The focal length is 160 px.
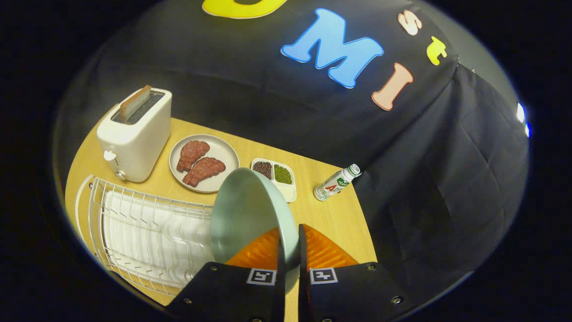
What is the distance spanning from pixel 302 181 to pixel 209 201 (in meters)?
0.34

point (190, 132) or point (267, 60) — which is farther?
point (190, 132)

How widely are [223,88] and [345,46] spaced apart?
46.0cm

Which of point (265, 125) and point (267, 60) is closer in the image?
point (267, 60)

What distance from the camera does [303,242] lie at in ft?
0.34

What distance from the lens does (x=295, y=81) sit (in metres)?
0.52

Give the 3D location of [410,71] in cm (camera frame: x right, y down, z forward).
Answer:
(56.1, -48.1, 45.8)

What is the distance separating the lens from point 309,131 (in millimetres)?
726

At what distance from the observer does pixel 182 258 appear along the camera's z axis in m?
0.23

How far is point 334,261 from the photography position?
77 millimetres

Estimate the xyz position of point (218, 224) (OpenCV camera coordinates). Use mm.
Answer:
(-114, 119, 236)

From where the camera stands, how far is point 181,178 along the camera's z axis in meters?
0.36

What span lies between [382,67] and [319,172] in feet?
1.95

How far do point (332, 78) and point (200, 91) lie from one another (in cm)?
48.3

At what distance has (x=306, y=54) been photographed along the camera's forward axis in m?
0.43

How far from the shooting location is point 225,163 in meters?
0.47

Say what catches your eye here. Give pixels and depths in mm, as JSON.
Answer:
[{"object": "wooden table", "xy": [334, 216], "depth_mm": 551}]

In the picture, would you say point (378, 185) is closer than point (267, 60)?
No
